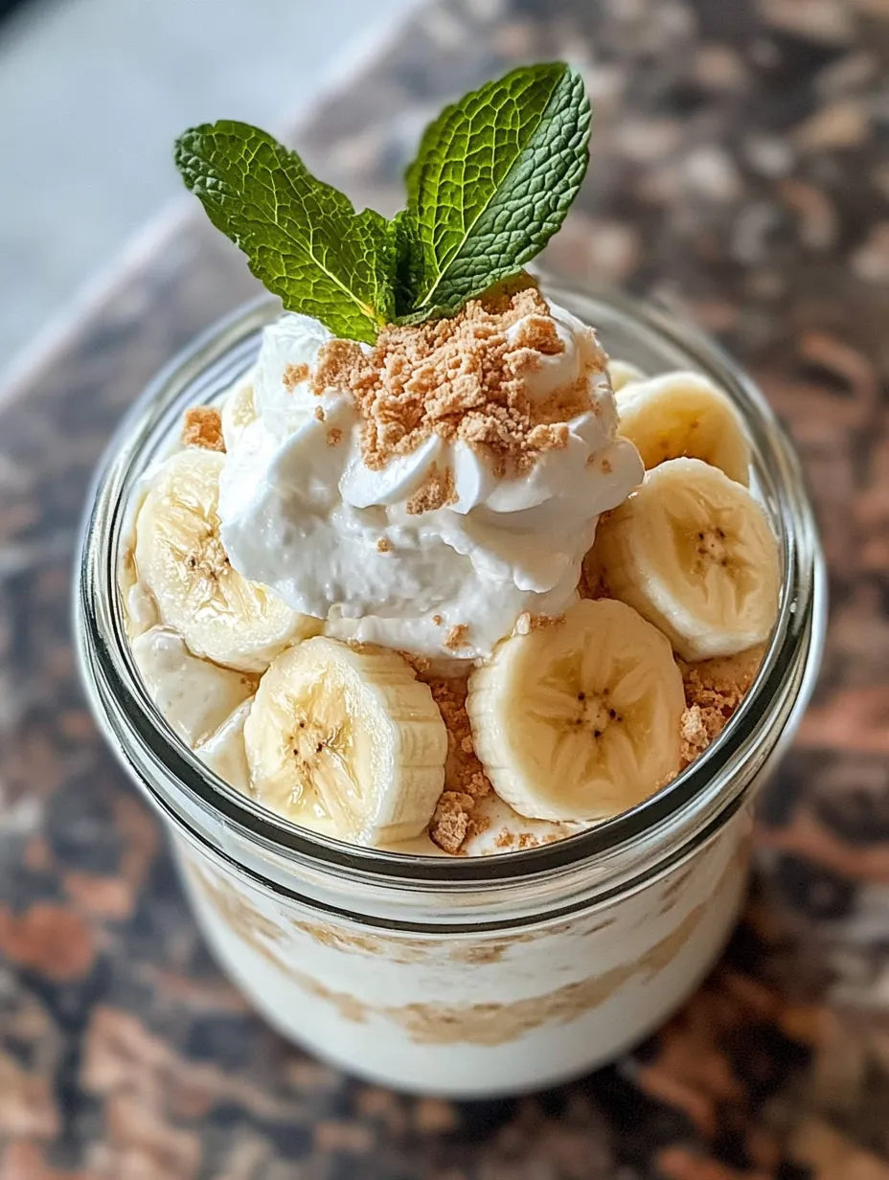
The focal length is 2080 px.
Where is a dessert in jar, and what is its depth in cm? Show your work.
Position in the image: (446, 617)
Opposite edges: (425, 136), (496, 1092)
Size in the image = √((496 - 425)² + (1092 - 136)²) = 959 px
Actual size ≈ 11.5 cm
Distance = focal length × actual size / size in the image = 2080 × 11.5 / 959 = 24.9 cm
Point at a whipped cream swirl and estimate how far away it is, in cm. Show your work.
Position in the image: (404, 549)
Opposite edges: (219, 499), (613, 507)
Size in the image = √((613 - 219)² + (507 - 499)²) = 394 px
Actual size ≈ 4.6 cm
Distance = focal length × actual size / size in the image = 2080 × 4.6 / 394 = 24.3 cm
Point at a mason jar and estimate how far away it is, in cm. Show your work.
Position in the image: (494, 916)
Opposite edges: (117, 432), (654, 1022)
Size in the image = √((654 - 117)² + (1022 - 432)²) = 798 px
Actual size ≈ 10.1 cm
Distance = focal length × actual size / size in the image = 2080 × 10.1 / 798 = 26.3 cm
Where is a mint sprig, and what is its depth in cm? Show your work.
Position in the image: (441, 225)
Opposite edges: (235, 243), (585, 166)
Size in the image = √((585 - 235)² + (243 - 166)²) = 358 px
Actual size ≈ 4.3 cm
Distance = focal length × actual size / size in the image = 2080 × 4.3 / 358 = 25.0 cm
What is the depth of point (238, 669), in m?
0.26
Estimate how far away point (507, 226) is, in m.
0.25
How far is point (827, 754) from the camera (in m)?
0.32
